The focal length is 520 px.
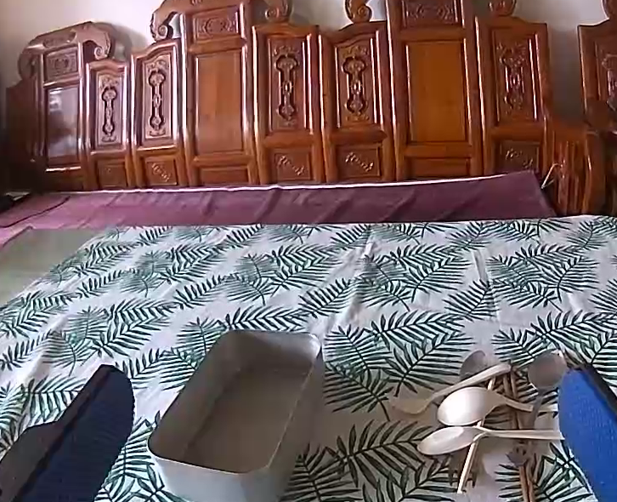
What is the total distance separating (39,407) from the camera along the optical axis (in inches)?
22.35

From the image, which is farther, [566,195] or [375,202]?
[375,202]

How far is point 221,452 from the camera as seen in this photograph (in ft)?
1.594

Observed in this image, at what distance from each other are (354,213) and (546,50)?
0.764 metres

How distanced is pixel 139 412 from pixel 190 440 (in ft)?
0.292

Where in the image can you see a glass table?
(10, 282)

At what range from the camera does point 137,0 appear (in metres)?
1.688

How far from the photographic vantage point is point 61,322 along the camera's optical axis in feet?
2.472

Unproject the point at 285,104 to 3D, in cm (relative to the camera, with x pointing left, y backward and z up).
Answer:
(7.7, -161.3, 46.2)

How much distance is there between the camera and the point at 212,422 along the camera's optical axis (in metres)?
0.526

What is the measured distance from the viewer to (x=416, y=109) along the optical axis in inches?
59.12

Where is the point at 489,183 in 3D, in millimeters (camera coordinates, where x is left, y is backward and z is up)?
(-505, -1399, 188)

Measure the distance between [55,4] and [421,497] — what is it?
2.137 metres

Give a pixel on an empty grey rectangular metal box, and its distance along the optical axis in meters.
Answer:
(241,429), 0.512 meters

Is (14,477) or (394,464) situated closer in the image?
(14,477)

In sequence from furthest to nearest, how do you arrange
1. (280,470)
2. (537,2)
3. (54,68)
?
(54,68) > (537,2) > (280,470)

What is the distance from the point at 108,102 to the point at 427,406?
5.597ft

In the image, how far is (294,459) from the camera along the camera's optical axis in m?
0.455

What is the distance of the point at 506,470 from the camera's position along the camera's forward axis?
1.367 feet
